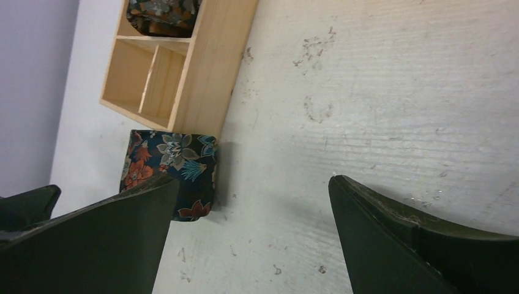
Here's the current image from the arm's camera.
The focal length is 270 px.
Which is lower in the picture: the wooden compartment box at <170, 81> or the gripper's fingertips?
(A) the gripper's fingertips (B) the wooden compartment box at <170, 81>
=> A
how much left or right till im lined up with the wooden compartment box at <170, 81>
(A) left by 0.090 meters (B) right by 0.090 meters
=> A
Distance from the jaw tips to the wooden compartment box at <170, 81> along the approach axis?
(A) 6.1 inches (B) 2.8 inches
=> A
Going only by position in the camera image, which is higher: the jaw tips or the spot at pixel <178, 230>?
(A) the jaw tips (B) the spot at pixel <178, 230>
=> A
